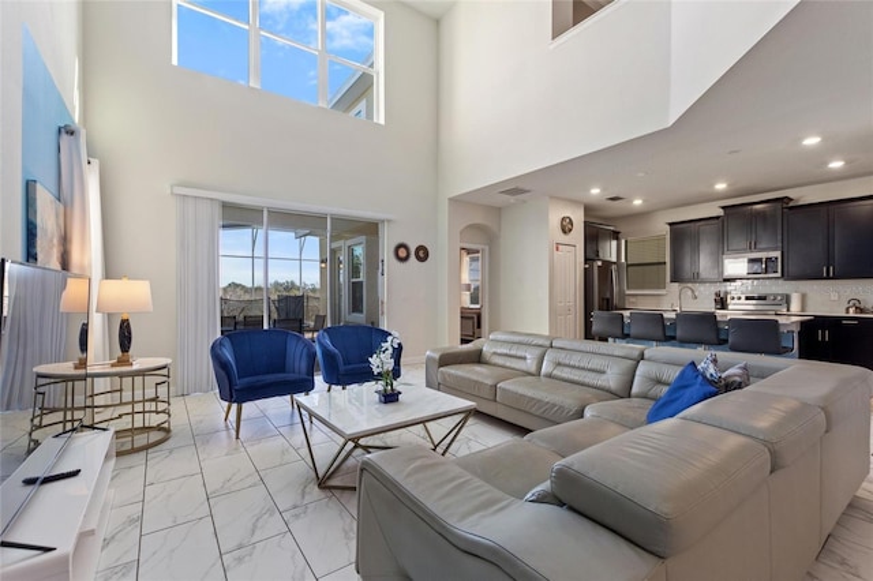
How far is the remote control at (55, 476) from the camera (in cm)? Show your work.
Edges: (22, 483), (80, 473)
Physical span across the view ≈ 24.5 cm
Span in the image = √((80 − 22)² + (483 − 473)²) = 59 px
Focal length ≈ 380 px
Distance = focal length × physical span ÷ span in the image = 380 × 24.5 ÷ 59 = 157.8 cm
